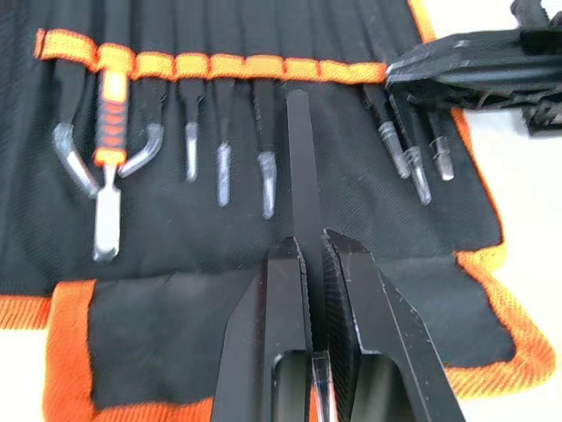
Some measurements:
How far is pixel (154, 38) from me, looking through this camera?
roughly 15.5 centimetres
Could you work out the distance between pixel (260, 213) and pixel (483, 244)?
roughly 10.4 centimetres
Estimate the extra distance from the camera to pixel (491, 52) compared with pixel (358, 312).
roughly 8.0 centimetres
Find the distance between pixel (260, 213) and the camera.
roughly 13.7 centimetres
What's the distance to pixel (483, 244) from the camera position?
roughly 15.7 centimetres
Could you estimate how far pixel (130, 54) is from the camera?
roughly 14.8 centimetres
